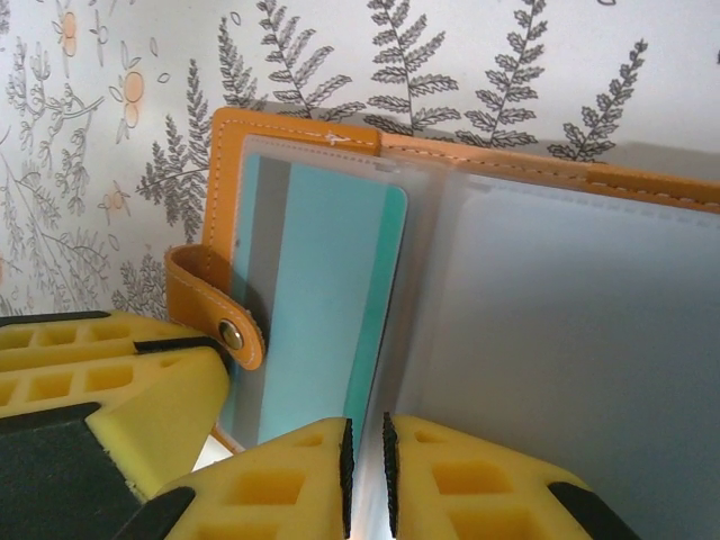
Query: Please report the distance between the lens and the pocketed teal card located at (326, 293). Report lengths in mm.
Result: 100 millimeters
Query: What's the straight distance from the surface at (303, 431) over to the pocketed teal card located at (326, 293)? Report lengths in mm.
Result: 31 millimeters
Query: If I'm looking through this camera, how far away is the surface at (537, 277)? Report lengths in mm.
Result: 68 millimeters
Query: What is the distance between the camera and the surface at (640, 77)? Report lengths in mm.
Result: 72 millimeters
